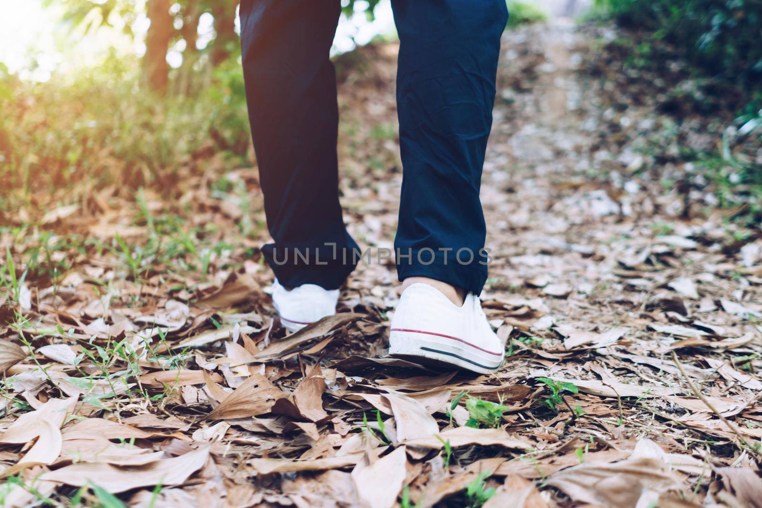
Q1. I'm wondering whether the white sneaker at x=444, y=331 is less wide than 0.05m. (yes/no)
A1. no

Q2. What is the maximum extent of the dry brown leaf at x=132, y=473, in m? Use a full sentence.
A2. The object referred to as the dry brown leaf at x=132, y=473 is roughly 0.18m long.

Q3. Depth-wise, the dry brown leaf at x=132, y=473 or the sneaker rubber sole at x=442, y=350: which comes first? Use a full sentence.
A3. Looking at the dry brown leaf at x=132, y=473 and the sneaker rubber sole at x=442, y=350, the camera sits closer to the dry brown leaf.

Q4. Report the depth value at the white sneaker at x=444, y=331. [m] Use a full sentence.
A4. The distance from the camera to the white sneaker at x=444, y=331 is 0.85m.

